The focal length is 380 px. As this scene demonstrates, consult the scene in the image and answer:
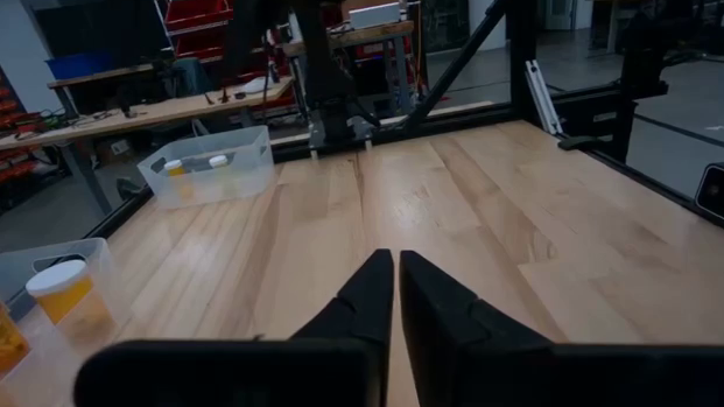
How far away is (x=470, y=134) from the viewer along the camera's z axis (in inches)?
27.81

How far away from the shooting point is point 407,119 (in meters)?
0.748

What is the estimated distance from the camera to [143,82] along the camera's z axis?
2768 mm

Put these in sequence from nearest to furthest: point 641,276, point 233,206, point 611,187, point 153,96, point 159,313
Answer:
point 641,276, point 159,313, point 611,187, point 233,206, point 153,96

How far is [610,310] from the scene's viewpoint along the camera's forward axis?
286 millimetres

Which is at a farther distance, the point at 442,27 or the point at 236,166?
the point at 442,27

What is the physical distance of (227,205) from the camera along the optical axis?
0.594 m

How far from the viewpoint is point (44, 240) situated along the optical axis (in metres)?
2.630

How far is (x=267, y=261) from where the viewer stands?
429mm

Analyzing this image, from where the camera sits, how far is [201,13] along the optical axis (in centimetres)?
332.2

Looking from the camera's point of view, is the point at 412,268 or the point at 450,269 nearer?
the point at 412,268

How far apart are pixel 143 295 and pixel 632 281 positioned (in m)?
0.472

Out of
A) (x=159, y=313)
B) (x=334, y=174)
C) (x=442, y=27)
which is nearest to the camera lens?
(x=159, y=313)

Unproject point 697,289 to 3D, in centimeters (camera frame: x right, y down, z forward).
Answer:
(26.4, 6.8, 29.0)

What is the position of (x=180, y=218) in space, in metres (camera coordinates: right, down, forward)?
(-0.280, 0.023, 0.582)

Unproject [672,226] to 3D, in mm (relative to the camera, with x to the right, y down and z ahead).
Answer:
(305, 23, 363)

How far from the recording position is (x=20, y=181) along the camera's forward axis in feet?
11.782

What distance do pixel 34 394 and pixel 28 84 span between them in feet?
16.314

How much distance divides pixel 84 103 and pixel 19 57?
3.378 ft

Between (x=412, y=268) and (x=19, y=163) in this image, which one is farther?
(x=19, y=163)

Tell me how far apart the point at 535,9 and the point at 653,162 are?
6.366 ft

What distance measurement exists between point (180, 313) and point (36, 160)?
449.2cm

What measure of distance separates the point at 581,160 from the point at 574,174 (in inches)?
1.88
